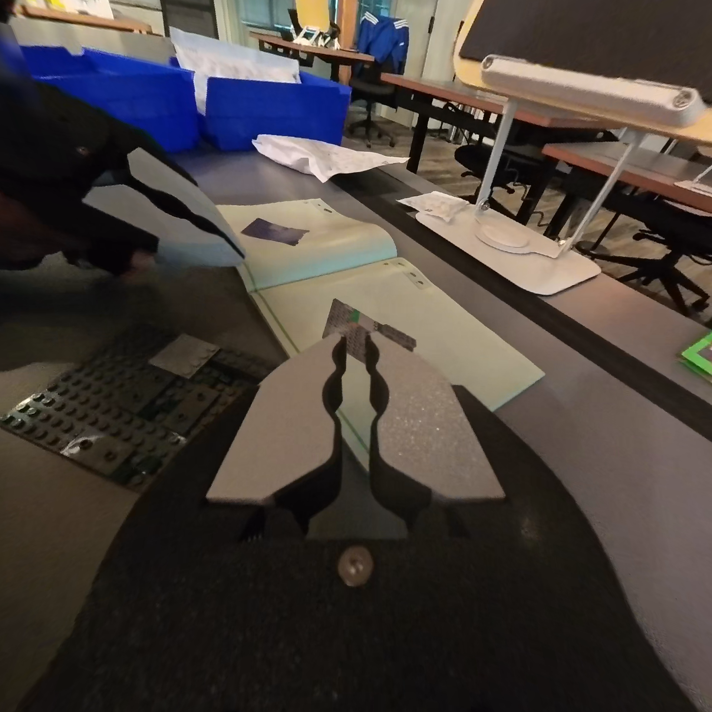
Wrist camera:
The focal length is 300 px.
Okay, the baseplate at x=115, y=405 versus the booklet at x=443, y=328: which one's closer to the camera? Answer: the baseplate
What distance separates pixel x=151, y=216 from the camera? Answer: 0.193 m
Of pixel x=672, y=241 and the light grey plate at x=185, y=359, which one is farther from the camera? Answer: pixel x=672, y=241
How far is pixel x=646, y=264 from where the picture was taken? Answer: 1.760 m
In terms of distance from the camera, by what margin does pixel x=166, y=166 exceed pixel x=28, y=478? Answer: 0.061 m
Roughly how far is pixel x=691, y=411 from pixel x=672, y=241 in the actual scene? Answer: 2.031 m
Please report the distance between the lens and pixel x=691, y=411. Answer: 0.241 m
